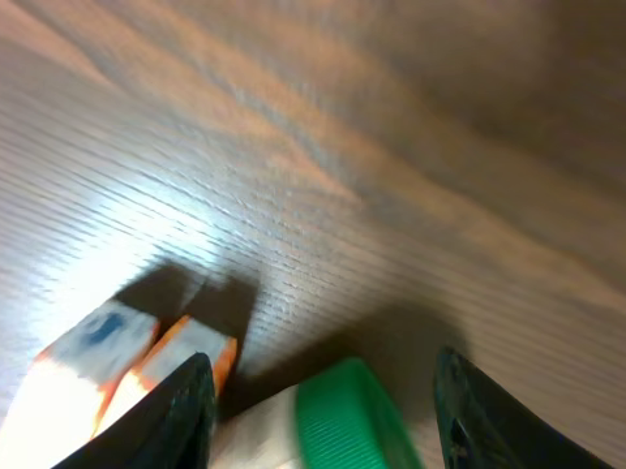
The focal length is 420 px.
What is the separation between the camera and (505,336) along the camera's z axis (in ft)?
0.586

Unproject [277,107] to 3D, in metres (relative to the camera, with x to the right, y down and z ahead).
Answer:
(-0.013, -0.047, 0.158)

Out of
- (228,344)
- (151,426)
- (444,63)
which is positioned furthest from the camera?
(228,344)

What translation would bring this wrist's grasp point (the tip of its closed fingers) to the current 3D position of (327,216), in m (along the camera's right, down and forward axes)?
(0.006, -0.041, 0.073)

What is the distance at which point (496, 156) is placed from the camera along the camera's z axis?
16.1 centimetres

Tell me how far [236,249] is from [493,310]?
4.30 inches

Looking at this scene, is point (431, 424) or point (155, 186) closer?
point (155, 186)

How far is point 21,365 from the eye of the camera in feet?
0.609

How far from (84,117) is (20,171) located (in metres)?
0.035

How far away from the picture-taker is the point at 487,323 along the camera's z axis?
177 millimetres

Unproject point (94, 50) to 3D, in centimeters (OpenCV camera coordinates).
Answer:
(-8.0, -6.8, 15.4)

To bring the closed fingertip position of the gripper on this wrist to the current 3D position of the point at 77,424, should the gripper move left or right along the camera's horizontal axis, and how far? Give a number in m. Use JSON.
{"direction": "left", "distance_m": 0.074}

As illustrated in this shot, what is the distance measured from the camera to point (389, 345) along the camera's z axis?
0.180m

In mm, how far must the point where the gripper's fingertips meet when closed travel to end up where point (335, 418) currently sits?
56

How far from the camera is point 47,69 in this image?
15.6 cm

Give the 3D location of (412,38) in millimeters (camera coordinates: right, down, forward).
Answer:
(36, -71, 151)

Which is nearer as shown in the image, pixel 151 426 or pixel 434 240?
pixel 151 426

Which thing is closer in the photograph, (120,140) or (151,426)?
(151,426)

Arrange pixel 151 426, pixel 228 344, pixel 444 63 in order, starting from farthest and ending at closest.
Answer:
pixel 228 344
pixel 444 63
pixel 151 426

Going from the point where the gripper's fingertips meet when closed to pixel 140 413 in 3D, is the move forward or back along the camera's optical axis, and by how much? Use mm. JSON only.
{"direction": "back", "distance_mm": 28}

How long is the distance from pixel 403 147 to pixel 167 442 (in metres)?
0.128

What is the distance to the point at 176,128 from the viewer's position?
16.0cm

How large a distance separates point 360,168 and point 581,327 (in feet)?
0.380

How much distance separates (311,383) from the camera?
16.4 cm

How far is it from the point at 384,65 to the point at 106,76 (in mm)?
103

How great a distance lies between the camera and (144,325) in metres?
0.168

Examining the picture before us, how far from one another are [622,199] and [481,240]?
0.185 feet
